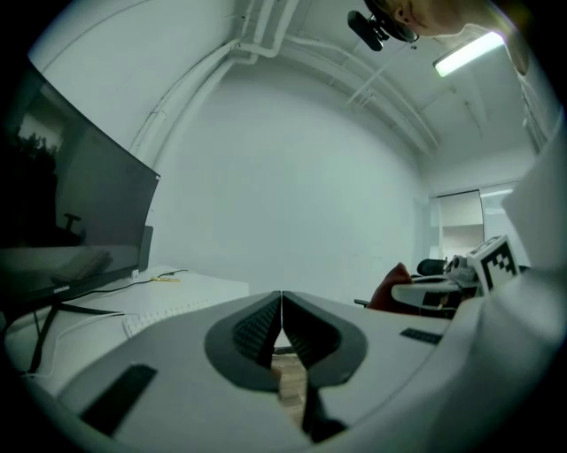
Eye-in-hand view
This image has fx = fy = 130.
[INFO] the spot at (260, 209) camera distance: 95.4 cm
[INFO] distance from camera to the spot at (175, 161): 76.3 cm
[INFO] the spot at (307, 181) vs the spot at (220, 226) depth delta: 23.6 cm
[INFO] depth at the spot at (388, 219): 146.8 cm
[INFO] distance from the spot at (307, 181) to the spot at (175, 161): 104.6 cm
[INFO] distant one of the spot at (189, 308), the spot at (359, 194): the spot at (359, 194)
